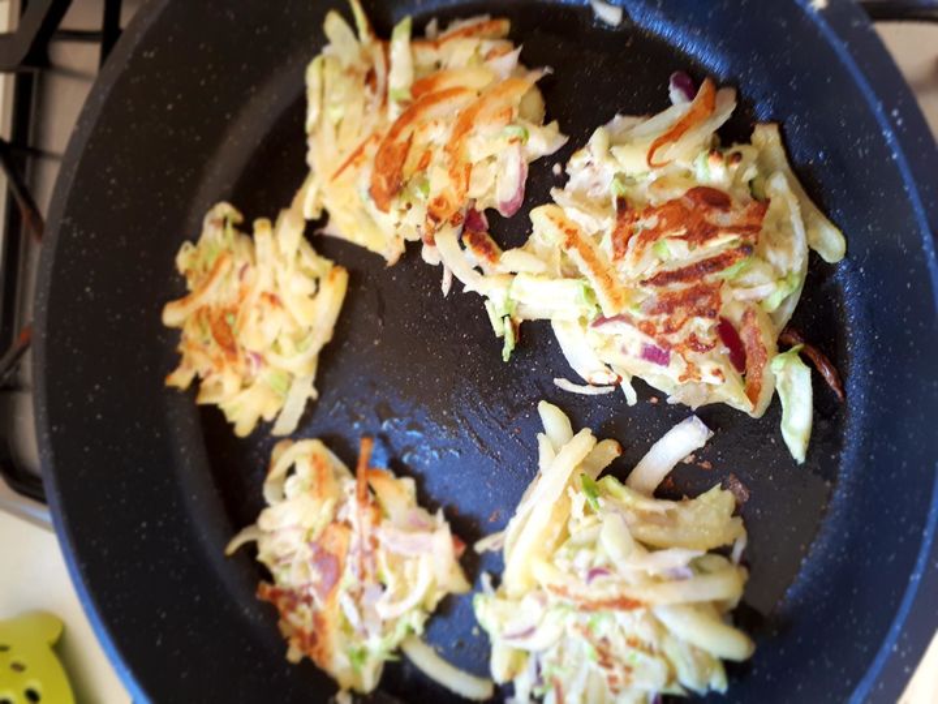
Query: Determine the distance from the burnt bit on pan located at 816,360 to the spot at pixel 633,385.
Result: about 6.1cm
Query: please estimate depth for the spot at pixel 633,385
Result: about 43.2cm
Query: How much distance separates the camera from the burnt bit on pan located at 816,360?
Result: about 40.3cm
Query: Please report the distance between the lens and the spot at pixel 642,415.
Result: about 43.2cm
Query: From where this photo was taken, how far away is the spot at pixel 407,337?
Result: about 46.8cm
